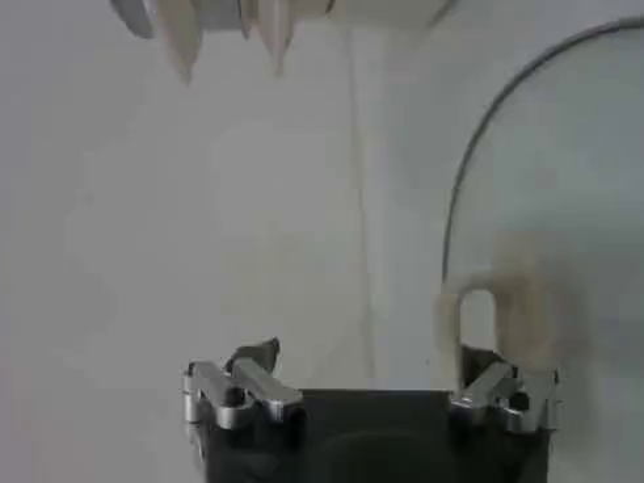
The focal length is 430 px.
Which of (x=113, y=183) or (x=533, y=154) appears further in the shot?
(x=113, y=183)

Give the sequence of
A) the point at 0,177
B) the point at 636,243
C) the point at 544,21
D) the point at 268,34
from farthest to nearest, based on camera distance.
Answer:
the point at 0,177 → the point at 268,34 → the point at 544,21 → the point at 636,243

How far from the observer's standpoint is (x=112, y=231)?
0.596 meters

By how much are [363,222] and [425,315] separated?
22.8 cm

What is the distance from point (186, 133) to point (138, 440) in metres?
0.432

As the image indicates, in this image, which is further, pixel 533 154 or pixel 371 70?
pixel 371 70

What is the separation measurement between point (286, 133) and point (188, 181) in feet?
0.494

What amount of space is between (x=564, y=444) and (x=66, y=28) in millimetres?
689

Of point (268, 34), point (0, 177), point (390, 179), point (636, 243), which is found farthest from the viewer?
point (0, 177)

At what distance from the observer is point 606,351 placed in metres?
0.193

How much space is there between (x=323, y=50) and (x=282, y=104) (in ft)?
0.312

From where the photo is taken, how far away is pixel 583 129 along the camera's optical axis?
19.3 centimetres

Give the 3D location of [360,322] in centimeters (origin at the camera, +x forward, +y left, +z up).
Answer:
(63.5, -5.7, -11.9)

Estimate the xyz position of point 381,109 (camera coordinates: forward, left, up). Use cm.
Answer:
(49.2, -6.8, 15.1)

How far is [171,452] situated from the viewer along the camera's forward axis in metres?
0.620

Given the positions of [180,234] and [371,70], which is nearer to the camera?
[371,70]

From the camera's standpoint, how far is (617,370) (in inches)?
7.43

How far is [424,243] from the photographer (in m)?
0.405

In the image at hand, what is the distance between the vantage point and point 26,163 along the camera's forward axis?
0.579 metres

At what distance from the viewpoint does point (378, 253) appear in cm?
56.9

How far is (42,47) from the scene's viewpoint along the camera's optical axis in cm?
56.7

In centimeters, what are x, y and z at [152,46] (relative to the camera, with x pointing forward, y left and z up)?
(58.3, 22.3, 25.8)

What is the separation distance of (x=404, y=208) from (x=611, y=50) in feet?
0.922
